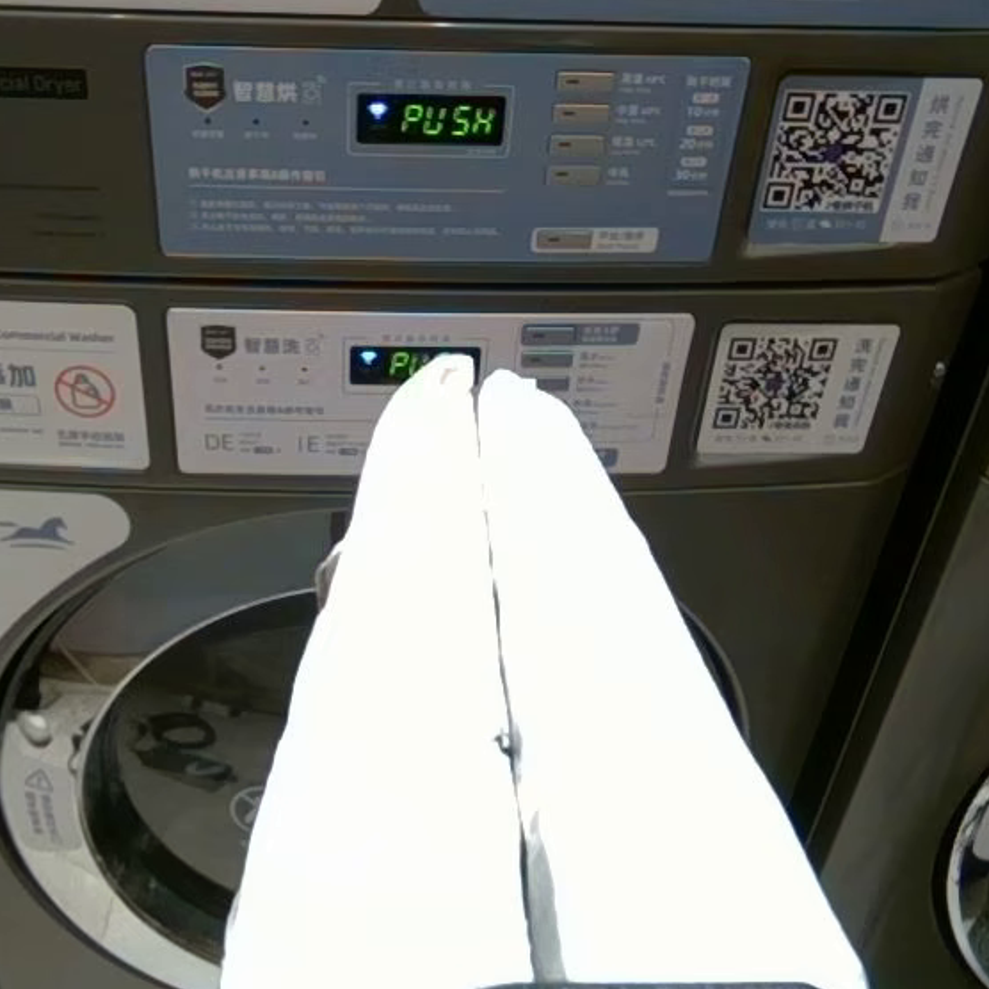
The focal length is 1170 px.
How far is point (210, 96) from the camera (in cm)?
54.4
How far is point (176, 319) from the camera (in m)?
0.614
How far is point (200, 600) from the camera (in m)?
0.743
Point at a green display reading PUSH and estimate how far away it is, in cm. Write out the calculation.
Position in the image: (402, 116)
Opposite edges: (356, 118), (504, 121)
Size in the image = √((504 - 356)² + (121 - 118)²) = 148 px
Real size ≈ 7.0 cm
Depth = focal length × real size / size in the image = 1170 × 7.0 / 148 = 55.3 cm
